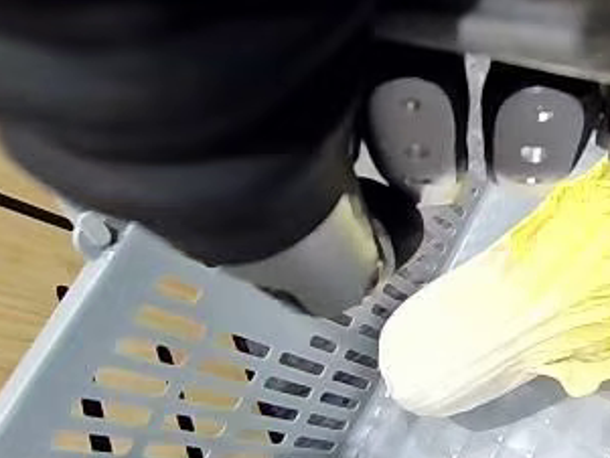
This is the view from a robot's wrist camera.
Out of point column 333, row 217 and point column 454, row 384, the one further from the camera is point column 454, row 384.
With point column 548, row 33 set to zero depth, point column 309, row 373 sits at 26.4 centimetres.
Of point column 248, row 234 and point column 122, row 278, the one in front from the camera's view is point column 248, row 234.
Straight-line distance, point column 37, row 75 to point column 548, row 33: 4.6 centimetres.
Going straight from point column 248, row 234 to point column 309, row 373 covers 25.4 centimetres.
